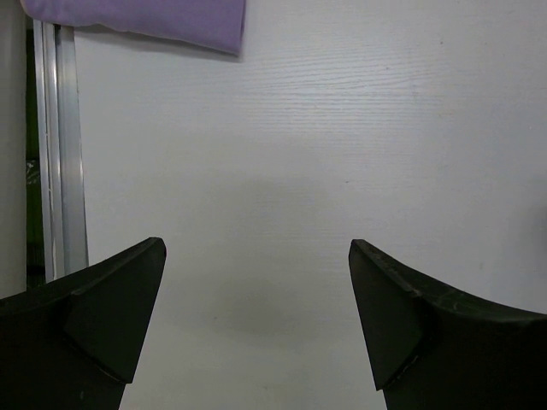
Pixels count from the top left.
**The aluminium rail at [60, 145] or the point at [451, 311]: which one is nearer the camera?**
the point at [451, 311]

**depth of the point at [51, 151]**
39 centimetres

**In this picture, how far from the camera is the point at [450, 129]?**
35 centimetres

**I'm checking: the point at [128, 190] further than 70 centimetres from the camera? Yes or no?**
no

